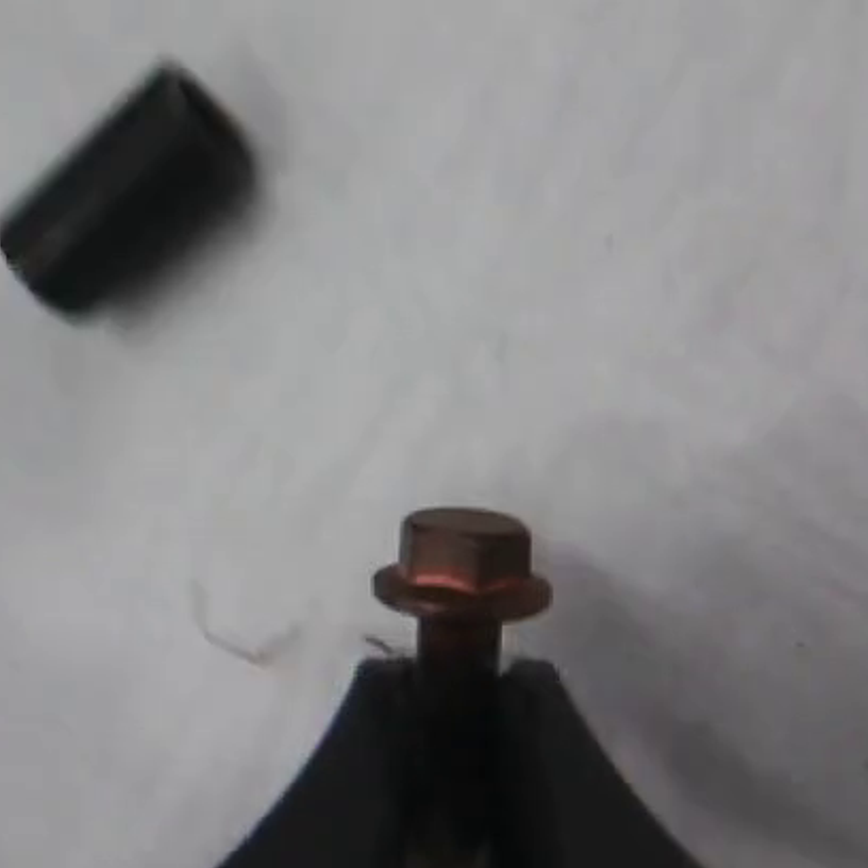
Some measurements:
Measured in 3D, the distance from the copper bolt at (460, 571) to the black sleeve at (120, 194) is 69 mm.
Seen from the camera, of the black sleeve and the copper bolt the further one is the black sleeve.
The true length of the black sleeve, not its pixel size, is 36 mm.
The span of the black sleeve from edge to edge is 23 mm.
